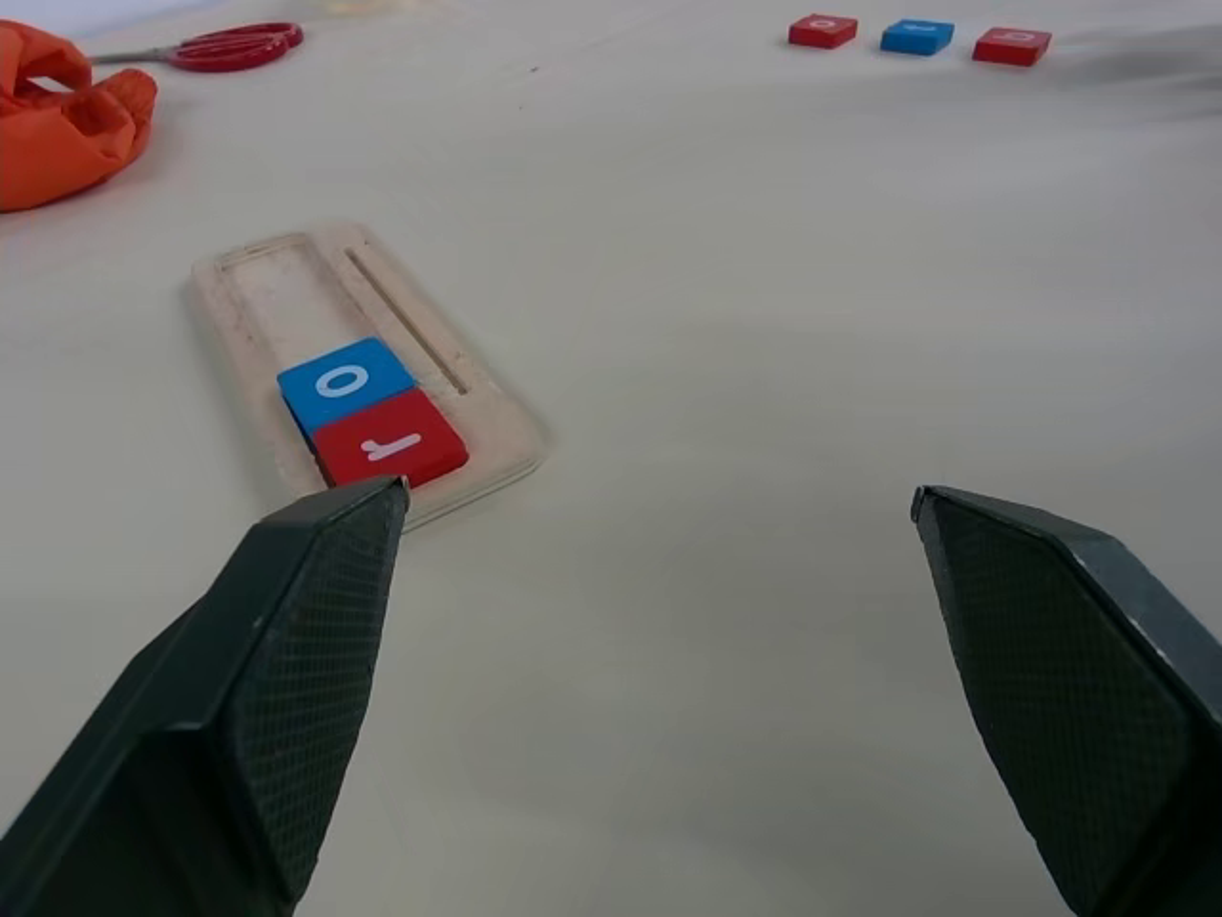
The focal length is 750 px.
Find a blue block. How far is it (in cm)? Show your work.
Pixel: (354, 377)
Edge pixels: (289, 406), (396, 358)
Apparent size = √((396 - 289)² + (406 - 358)²) = 117 px
Physical size ≈ 3.2 cm
Distance from the camera = focal length × physical size / apparent size = 750 × 3.2 / 117 = 20.5 cm
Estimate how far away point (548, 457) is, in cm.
20.4
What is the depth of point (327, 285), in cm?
27.0
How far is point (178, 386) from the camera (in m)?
0.23
